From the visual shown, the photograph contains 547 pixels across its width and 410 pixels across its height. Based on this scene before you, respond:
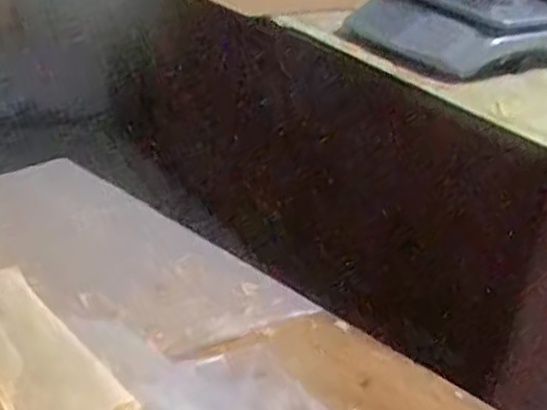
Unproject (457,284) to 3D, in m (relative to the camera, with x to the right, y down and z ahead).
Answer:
(0.391, 0.169, 1.529)

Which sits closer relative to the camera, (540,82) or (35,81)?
(540,82)

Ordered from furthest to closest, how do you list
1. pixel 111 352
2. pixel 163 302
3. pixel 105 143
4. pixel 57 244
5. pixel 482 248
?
pixel 105 143 → pixel 482 248 → pixel 57 244 → pixel 163 302 → pixel 111 352

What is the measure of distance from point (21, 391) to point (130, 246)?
39.0 cm

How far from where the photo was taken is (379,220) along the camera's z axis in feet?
5.25

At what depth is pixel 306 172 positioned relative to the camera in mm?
1699

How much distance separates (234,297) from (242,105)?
2.637 ft

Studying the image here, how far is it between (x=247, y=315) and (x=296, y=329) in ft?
0.23

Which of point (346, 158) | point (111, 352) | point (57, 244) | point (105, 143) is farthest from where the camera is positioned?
point (105, 143)

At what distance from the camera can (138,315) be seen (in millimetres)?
1010

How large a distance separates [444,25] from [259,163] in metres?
0.56

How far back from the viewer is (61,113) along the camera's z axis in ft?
7.98

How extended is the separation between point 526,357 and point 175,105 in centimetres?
107.0

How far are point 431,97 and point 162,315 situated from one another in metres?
0.62

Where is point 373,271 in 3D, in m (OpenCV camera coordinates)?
(0.231, 0.153, 1.677)

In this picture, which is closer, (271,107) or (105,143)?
(271,107)

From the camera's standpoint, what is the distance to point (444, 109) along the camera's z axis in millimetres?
1284

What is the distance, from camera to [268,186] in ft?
5.93

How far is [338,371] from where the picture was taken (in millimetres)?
933

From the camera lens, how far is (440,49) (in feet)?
4.93

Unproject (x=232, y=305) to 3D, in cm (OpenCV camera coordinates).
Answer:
(-5.5, 13.9, 102.7)

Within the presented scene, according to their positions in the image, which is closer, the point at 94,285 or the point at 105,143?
the point at 94,285

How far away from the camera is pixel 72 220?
1.19 meters
